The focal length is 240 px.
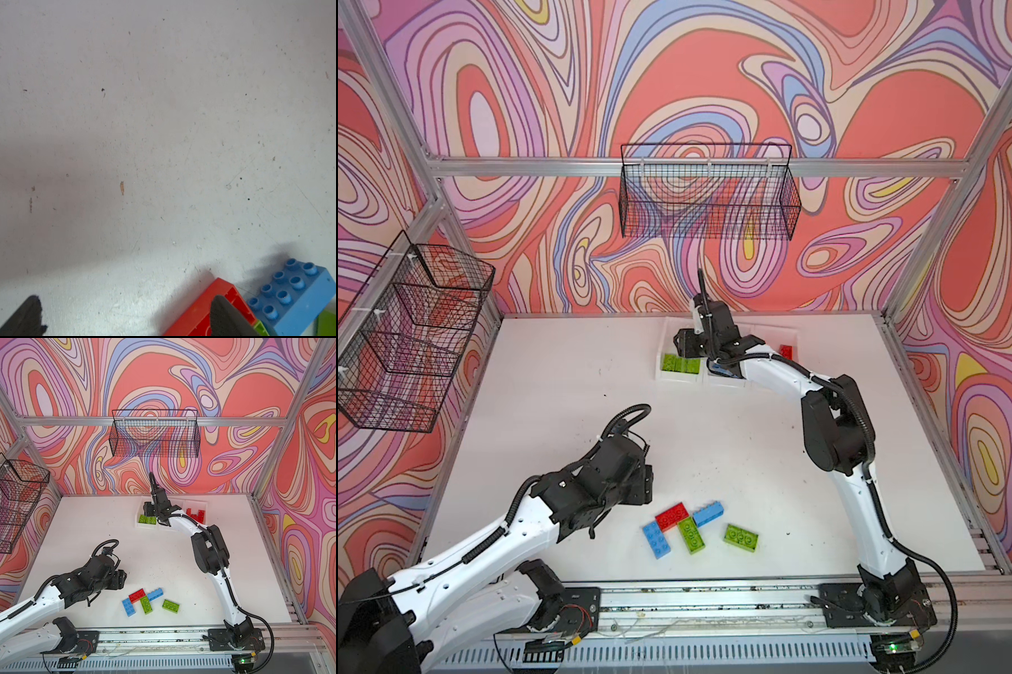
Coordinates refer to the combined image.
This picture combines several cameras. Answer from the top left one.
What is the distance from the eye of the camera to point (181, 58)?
22.6 centimetres

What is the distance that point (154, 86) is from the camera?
8.36 inches

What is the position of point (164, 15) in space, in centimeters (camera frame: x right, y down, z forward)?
(-0.5, -12.9, 22.6)

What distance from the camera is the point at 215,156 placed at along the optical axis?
0.740ft

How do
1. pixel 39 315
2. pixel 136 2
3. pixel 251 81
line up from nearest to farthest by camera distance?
pixel 39 315, pixel 136 2, pixel 251 81

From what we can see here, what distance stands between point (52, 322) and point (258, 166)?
0.682 feet

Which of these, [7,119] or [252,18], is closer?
[7,119]

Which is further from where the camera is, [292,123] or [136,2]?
[292,123]

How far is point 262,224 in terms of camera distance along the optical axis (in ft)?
0.77

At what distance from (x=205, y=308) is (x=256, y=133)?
0.15 m

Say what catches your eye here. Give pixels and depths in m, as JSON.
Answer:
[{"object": "bench", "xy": [39, 109], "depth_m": 0.173}]

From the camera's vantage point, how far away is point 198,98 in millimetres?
227

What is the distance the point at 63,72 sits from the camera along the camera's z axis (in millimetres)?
184

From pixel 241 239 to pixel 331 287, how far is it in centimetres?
6.9

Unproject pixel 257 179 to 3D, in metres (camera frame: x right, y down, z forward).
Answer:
(0.078, 0.010, 0.239)

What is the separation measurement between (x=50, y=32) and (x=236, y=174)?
7.56 inches

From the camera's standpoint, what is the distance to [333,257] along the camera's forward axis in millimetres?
258

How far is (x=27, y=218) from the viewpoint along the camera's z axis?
0.16 meters
